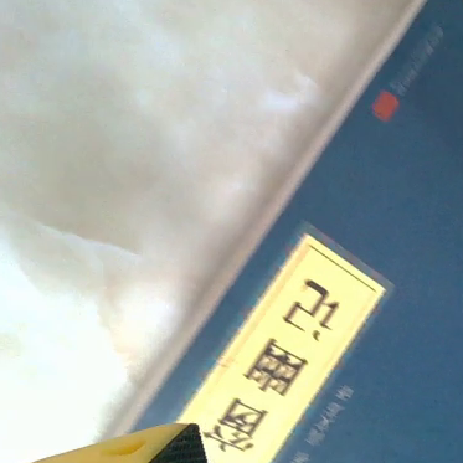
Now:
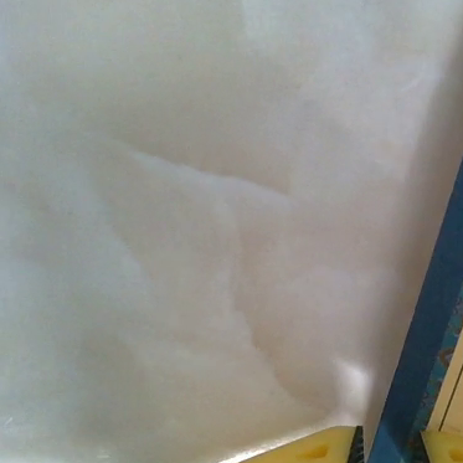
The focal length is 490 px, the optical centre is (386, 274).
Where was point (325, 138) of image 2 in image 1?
[166, 220]
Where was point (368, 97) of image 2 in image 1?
[195, 197]
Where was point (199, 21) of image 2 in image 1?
[84, 154]
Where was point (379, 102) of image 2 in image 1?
[203, 200]
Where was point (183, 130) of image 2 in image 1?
[70, 213]
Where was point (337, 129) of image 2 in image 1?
[174, 216]
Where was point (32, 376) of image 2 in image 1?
out of view
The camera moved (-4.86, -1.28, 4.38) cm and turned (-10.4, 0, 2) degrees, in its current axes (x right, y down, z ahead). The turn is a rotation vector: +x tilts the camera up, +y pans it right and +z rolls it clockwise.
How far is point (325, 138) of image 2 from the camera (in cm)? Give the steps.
Same point in image 1: (166, 220)
Lens distortion: small
Without the rotation = (166, 220) rotated by (10.4, 0, -2) degrees = (155, 135)
Shift in x = 155 − 325 = -170 px
Pixels from centre = 155 − 386 = -231 px
Depth = (focal length × move right − pixels from centre × move ahead) / shift = (490 × (-4.86) − (-231) × 4.38) / (-170) = (-2381.4 − (-1011.78)) / (-170) = -1369.62 / (-170) = 8.1 cm
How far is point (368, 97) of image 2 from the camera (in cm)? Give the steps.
Same point in image 1: (195, 197)
Lens distortion: small
Without the rotation = (195, 197) rotated by (10.4, 0, -2) degrees = (182, 109)
Shift in x = 182 − 368 = -186 px
Pixels from centre = 182 − 386 = -204 px
Depth = (focal length × move right − pixels from centre × move ahead) / shift = (490 × (-4.86) − (-204) × 4.38) / (-186) = (-2381.4 − (-893.52)) / (-186) = -1487.88 / (-186) = 8.0 cm
